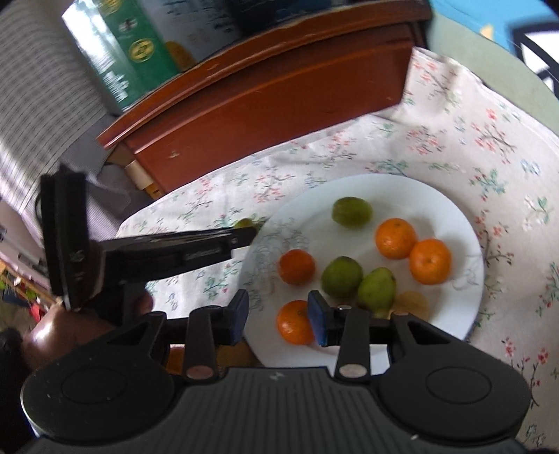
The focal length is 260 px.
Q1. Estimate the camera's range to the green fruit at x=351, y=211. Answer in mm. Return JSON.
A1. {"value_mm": 216}

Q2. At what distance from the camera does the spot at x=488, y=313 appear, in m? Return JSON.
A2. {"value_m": 0.13}

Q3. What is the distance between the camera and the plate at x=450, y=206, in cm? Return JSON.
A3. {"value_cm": 19}

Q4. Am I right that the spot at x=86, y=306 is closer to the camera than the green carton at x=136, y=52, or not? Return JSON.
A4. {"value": true}

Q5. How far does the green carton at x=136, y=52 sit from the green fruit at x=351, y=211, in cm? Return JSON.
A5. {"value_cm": 31}

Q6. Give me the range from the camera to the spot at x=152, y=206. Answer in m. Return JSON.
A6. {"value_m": 0.43}

